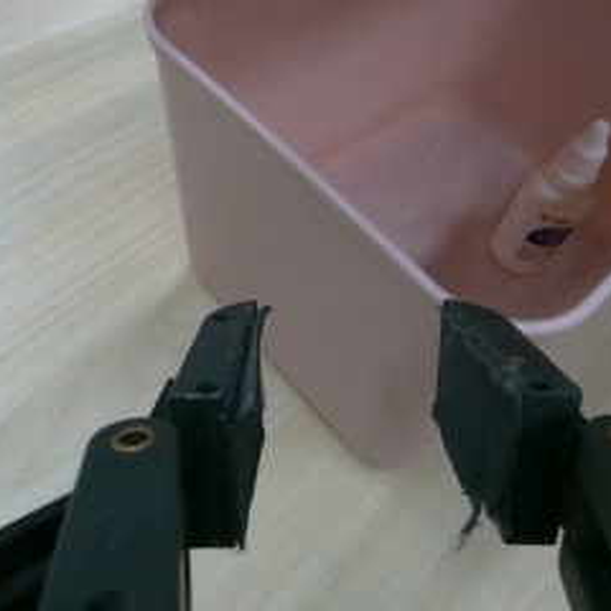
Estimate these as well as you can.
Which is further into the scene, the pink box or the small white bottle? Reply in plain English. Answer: In this photo, of the pink box and the small white bottle, the more distant one is the pink box.
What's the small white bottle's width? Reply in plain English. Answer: The physical width of the small white bottle comes out to 2.9 cm.
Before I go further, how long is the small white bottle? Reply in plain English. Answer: Judging from the image, the small white bottle is about 8.1 cm long.
